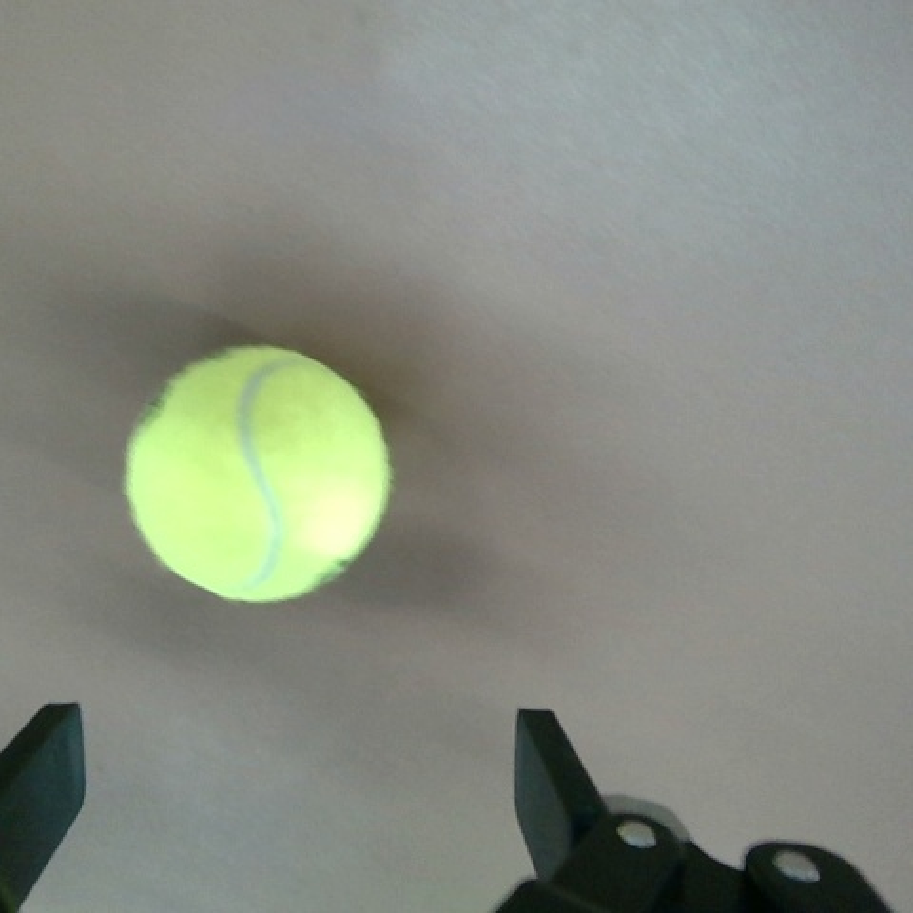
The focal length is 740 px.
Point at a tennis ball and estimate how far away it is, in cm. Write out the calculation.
Pixel: (259, 476)
Opposite edges: (157, 399), (360, 551)
Size in pixels = √((360 − 157)² + (551 − 399)²) = 254 px
Physical size ≈ 6.4 cm
Distance = focal length × physical size / size in pixels = 740 × 6.4 / 254 = 18.6 cm
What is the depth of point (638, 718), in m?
0.251
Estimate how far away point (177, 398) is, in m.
0.183
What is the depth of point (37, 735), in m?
0.134
